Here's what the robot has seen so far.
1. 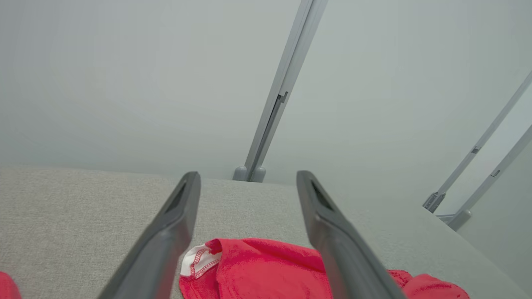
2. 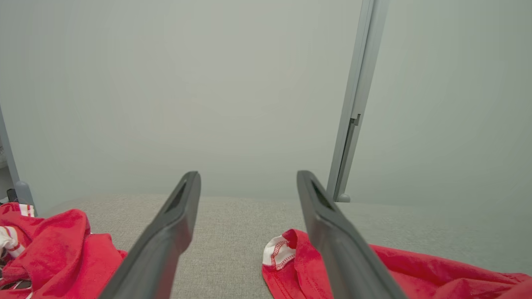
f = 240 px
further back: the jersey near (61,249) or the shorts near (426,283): The shorts.
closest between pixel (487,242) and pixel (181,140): Pixel (487,242).
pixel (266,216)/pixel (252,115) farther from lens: Pixel (252,115).
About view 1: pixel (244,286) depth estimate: 10.3 in.
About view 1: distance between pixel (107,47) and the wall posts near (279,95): 17.2 in.
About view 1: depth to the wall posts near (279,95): 27.9 in.
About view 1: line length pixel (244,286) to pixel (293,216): 7.2 in.
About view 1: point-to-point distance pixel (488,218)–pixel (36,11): 65.6 in.
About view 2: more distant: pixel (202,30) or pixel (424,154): Pixel (424,154).
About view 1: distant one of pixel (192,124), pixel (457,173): Pixel (457,173).
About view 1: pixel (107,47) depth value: 19.3 in.
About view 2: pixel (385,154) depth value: 30.3 in.
